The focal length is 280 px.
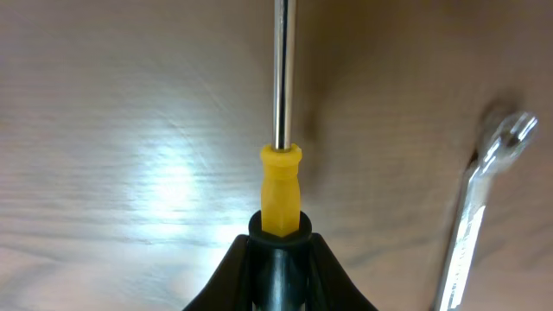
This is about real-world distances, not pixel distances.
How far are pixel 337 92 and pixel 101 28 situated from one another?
0.111 meters

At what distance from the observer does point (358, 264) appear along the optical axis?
173 mm

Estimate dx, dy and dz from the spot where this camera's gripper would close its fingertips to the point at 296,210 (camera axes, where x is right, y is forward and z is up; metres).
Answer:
(0.007, -0.007, 0.017)

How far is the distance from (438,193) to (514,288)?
3.76 inches

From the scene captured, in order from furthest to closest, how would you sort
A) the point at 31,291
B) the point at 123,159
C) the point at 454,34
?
the point at 31,291
the point at 123,159
the point at 454,34

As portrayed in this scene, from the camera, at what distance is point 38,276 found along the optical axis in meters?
0.176

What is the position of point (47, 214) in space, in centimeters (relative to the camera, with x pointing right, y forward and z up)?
(-13.0, 15.9, -3.5)

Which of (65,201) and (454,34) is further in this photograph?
(65,201)

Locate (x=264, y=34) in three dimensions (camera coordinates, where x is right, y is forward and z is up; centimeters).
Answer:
(-0.4, 12.5, 5.4)

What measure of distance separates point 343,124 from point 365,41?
1.57 inches

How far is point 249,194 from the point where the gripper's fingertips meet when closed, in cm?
6.3

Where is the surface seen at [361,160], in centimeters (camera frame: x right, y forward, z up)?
(4.6, 14.8, -0.3)

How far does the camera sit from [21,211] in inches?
6.25

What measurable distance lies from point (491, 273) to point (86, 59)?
0.851 ft

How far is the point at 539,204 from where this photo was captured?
158 mm

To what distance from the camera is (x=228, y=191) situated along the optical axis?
0.154 meters

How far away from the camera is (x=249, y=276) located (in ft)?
0.250

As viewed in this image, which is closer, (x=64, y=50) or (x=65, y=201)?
(x=64, y=50)

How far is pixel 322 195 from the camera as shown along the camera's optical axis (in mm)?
156

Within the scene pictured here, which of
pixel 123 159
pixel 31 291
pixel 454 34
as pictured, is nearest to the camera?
pixel 454 34

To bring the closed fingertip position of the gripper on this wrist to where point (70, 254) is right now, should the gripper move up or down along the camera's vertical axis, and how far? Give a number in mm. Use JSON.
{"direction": "down", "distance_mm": 26}

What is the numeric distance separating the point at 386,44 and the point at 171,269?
0.175 meters

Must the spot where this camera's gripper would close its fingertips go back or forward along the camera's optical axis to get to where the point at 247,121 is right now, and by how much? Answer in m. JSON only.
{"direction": "forward", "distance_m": 0.045}

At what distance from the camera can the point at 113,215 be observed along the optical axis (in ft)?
0.525

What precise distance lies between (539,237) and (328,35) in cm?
17.4

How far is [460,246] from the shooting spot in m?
0.166
